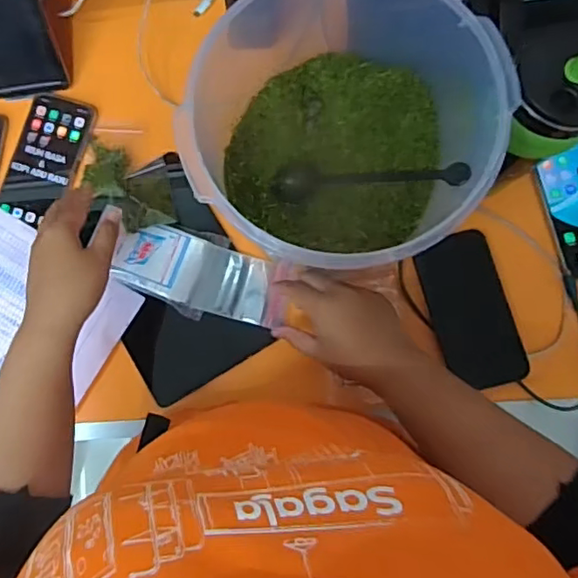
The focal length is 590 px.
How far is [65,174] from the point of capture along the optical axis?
66.4cm

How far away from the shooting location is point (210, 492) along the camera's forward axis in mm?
308

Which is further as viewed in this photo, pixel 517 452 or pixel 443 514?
pixel 517 452

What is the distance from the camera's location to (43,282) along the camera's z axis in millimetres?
474

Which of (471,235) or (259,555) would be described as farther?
(471,235)

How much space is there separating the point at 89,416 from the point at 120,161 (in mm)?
290

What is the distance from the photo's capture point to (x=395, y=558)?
275 millimetres

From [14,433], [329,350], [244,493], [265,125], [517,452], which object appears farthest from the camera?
[265,125]

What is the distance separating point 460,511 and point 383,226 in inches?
11.94

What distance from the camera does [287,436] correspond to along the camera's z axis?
436 millimetres

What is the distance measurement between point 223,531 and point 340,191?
392 millimetres

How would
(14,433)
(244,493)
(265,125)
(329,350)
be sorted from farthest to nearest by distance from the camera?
1. (265,125)
2. (329,350)
3. (14,433)
4. (244,493)

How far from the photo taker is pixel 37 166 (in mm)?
663

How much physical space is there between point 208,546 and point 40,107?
0.580 meters

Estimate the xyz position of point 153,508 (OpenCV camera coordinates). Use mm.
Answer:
(-69, 111, 293)

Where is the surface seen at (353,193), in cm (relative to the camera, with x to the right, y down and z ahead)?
(6.2, -9.6, 59.6)

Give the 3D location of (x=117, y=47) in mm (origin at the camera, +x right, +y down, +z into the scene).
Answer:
(-209, -294, 686)

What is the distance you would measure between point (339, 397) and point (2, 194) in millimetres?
456

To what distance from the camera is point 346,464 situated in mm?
334

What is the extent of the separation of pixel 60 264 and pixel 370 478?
309 mm

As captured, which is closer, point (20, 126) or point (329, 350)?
point (329, 350)

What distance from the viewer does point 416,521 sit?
0.296m

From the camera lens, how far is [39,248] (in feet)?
1.627
